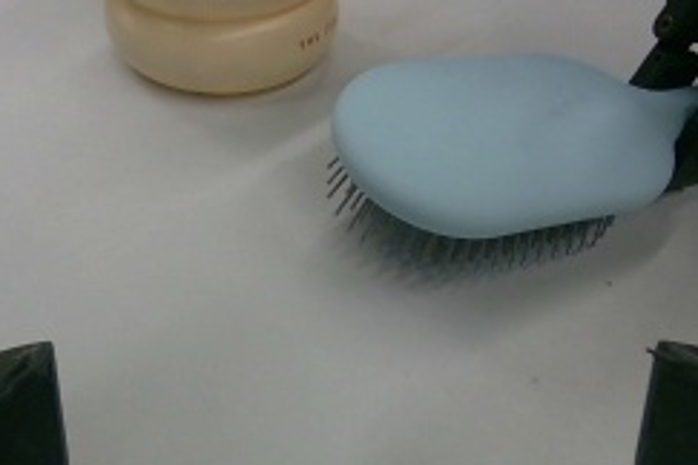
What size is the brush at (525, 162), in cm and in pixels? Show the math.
Actual size: about 11.2 cm
Endpoints: (331, 162), (673, 162)
Size in the image = 673 - 331 = 342 px
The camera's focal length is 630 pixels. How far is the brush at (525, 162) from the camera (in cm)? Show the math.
Depth = focal length * actual size / size in the image = 630 * 11.2 / 342 = 20.6 cm
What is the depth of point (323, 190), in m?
0.234
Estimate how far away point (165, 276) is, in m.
0.204
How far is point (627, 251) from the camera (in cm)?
21.9
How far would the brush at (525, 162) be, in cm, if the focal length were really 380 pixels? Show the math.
Depth = focal length * actual size / size in the image = 380 * 11.2 / 342 = 12.4 cm
